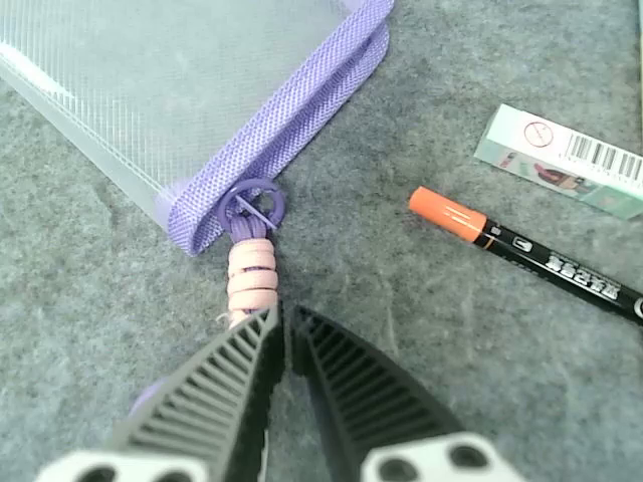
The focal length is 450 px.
Q: Which sits closer to the camera, point <243, 173> or point <181, 448>, in this frame?
A: point <181, 448>
Q: Which sits closer to the camera, point <30, 88> or point <519, 392>, in this frame?
A: point <519, 392>
Q: What is the depth value of point <76, 297>? [mm] Leave out the unit.
A: 158
Q: What's the distance from my viewpoint to point <130, 326>? [mm] Leave out the unit.
A: 155
Q: I want to know how far point <130, 326> is from point <555, 314>. [mm] Leave out the unit.
A: 146
